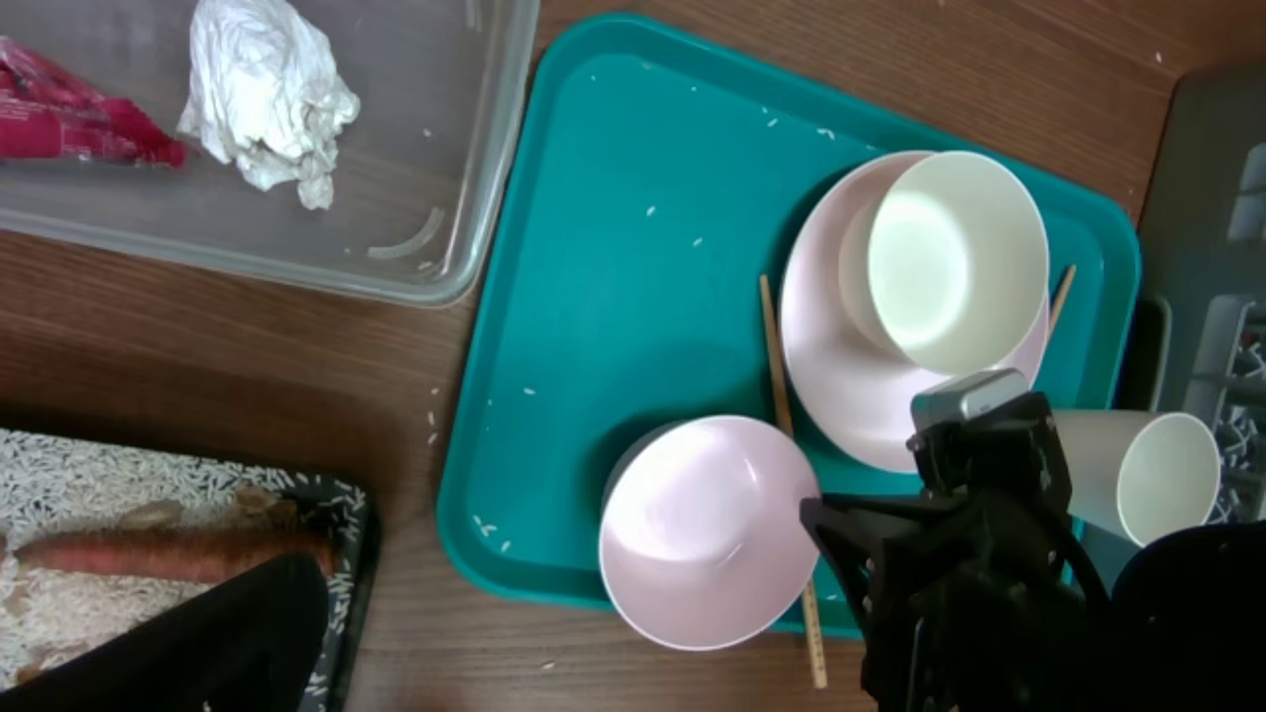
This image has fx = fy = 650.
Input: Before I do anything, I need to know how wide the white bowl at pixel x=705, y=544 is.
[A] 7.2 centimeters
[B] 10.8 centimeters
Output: B
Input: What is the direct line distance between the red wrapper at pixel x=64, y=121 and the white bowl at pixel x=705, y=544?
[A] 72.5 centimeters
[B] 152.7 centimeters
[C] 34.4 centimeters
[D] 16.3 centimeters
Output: C
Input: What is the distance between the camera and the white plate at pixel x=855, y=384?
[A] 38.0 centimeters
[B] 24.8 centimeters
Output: A
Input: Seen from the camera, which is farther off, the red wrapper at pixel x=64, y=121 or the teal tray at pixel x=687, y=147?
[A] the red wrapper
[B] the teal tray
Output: B
